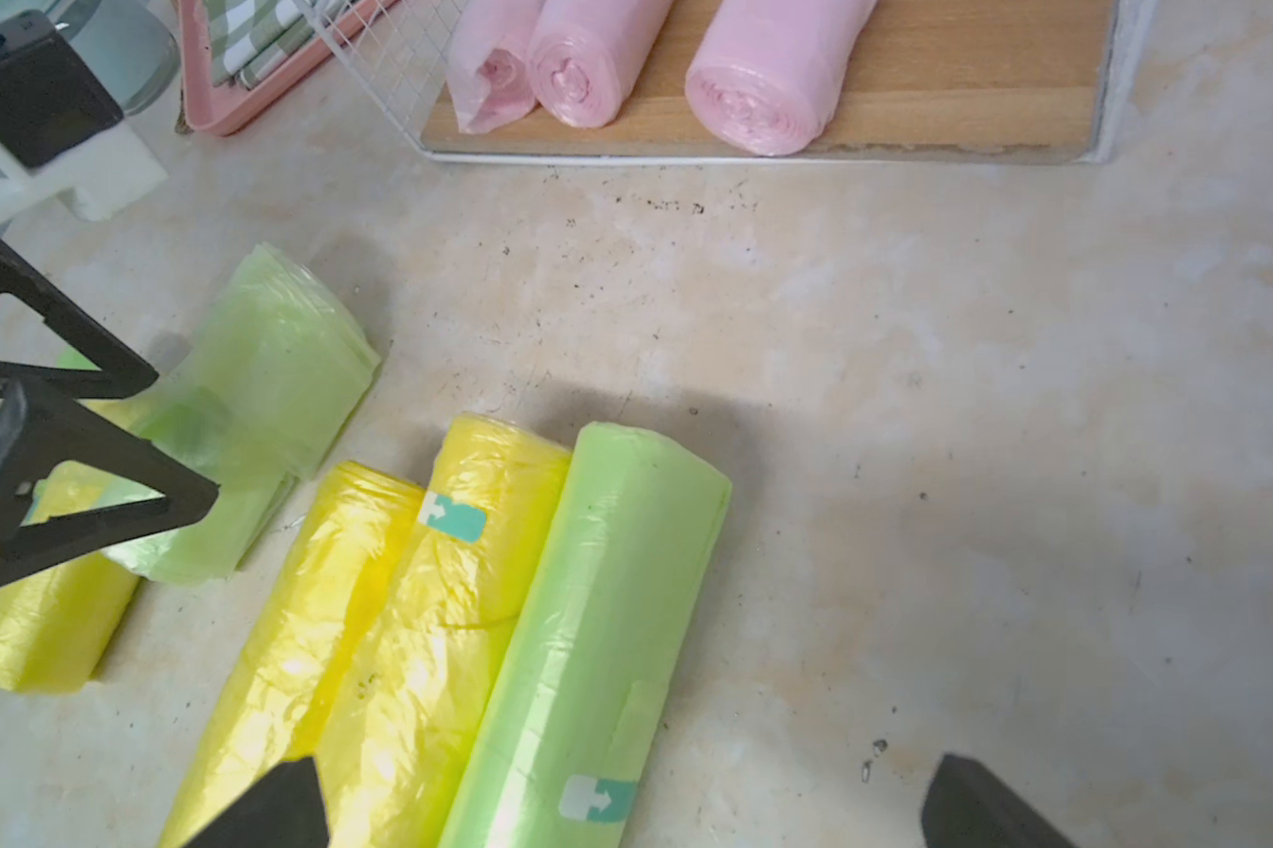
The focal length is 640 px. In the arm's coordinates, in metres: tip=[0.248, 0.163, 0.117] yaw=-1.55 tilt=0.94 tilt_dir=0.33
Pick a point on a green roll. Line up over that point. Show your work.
Green roll: at (543, 804)
Going straight down, the gripper lands at: (772, 744)
Gap right in the picture: about -0.050 m
Gap up in the picture: about -0.013 m
Picture right, in the arm's axes = (cos(yaw), sin(yaw)) = (cos(-1.55), sin(-1.55)) = (0.021, -1.000)
Picture up, in the arm's axes = (-sin(yaw), cos(yaw)) = (1.000, 0.021)
Move = gap right * picture right + gap up * picture up = -0.050 * (0.021, -1.000) + (-0.013) * (1.000, 0.021) = (-0.014, 0.050) m
Goal = tip + move = (0.248, 0.163) + (-0.014, 0.050) = (0.234, 0.213) m
Length of the move = sqrt((-0.014)^2 + 0.050^2) = 0.052 m
Lined up to begin with (within 0.02 m)? 0.052 >= 0.02, so no
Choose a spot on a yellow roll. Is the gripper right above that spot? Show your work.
Yellow roll: at (391, 752)
Going straight down, the gripper lands at: (772, 744)
Gap right in the picture: about -0.099 m
Gap up in the picture: about -0.003 m
Picture right, in the arm's axes = (cos(yaw), sin(yaw)) = (cos(-1.55), sin(-1.55)) = (0.021, -1.000)
Picture up, in the arm's axes = (-sin(yaw), cos(yaw)) = (1.000, 0.021)
Move = gap right * picture right + gap up * picture up = -0.099 * (0.021, -1.000) + (-0.003) * (1.000, 0.021) = (-0.005, 0.099) m
Goal = tip + move = (0.248, 0.163) + (-0.005, 0.099) = (0.243, 0.262) m
Length of the move = sqrt((-0.005)^2 + 0.099^2) = 0.099 m
Lined up (within 0.02 m)? 0.099 >= 0.02, so no
